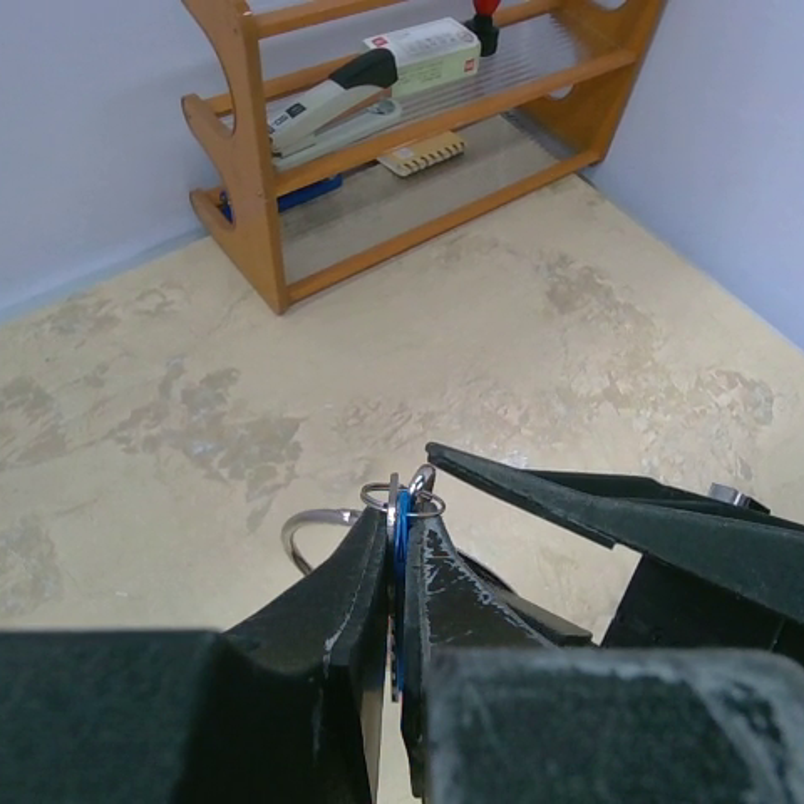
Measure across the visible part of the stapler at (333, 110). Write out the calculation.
Physical size ≈ 5.3 cm
Endpoints: (321, 84), (348, 141)
Size in pixels = √((348 − 321)² + (141 − 84)²) = 63 px
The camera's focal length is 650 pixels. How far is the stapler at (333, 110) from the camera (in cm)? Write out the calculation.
Depth = focal length × physical size / size in pixels = 650 × 5.3 / 63 = 54.7 cm
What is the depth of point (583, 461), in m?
0.611
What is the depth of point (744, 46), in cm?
65.5
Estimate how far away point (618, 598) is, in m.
0.543
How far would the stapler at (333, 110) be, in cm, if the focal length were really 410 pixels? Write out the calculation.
Depth = focal length × physical size / size in pixels = 410 × 5.3 / 63 = 34.5 cm
